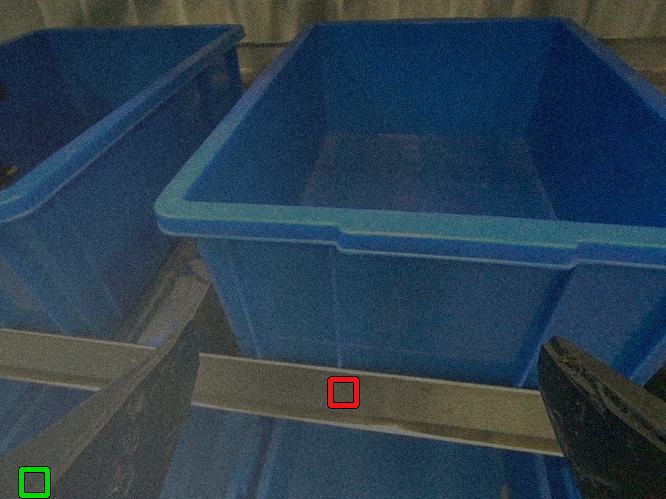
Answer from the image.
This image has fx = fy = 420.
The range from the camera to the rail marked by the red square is 0.325 m.
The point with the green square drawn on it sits 0.056 m from the camera.
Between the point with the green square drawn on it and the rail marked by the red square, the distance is 0.284 m.
